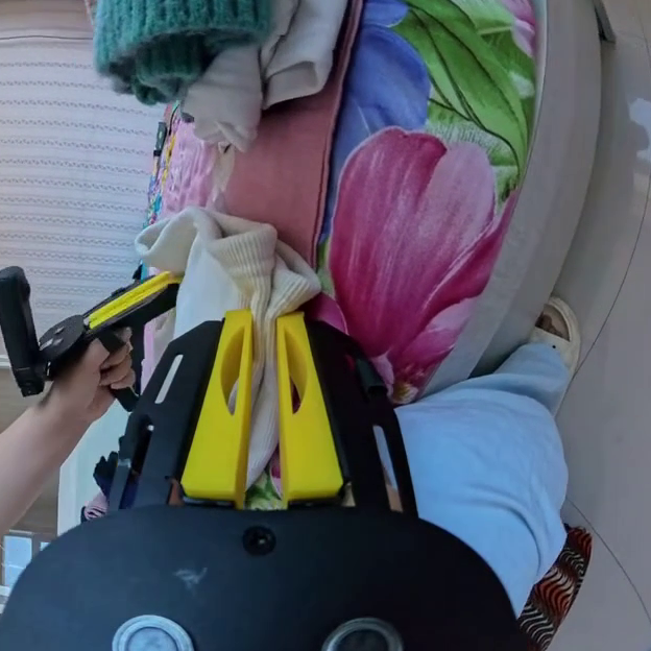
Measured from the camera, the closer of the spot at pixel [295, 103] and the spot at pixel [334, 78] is the spot at pixel [334, 78].
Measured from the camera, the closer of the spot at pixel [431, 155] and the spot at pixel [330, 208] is the spot at pixel [431, 155].
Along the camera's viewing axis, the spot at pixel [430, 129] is 106 millimetres out.
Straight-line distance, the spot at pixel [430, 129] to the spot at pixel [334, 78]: 55 millimetres.
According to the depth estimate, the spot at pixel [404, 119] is 109 millimetres from the camera.
